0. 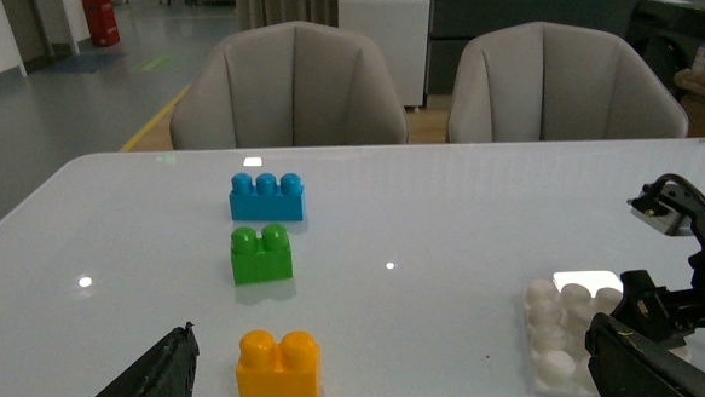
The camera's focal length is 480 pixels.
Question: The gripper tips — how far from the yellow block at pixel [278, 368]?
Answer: 11.3 in

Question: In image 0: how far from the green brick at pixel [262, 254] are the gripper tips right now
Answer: 16.5 in

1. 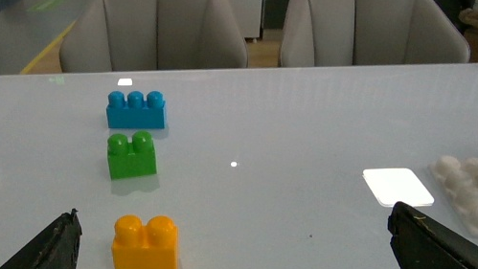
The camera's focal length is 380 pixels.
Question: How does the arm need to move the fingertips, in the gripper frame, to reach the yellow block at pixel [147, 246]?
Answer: left: 2.0 in, down: 8.5 in and forward: 7.2 in

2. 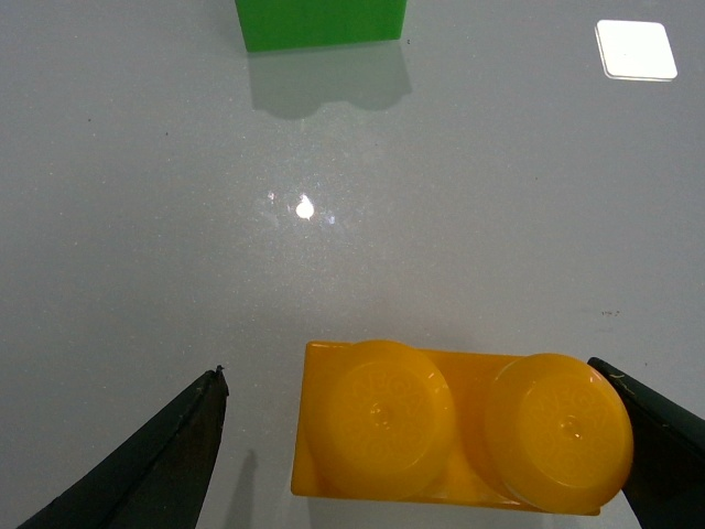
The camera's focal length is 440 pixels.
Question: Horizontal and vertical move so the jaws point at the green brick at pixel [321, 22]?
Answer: left: 0.8 in and up: 2.7 in

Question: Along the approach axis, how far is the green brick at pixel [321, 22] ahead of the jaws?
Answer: 4.7 in

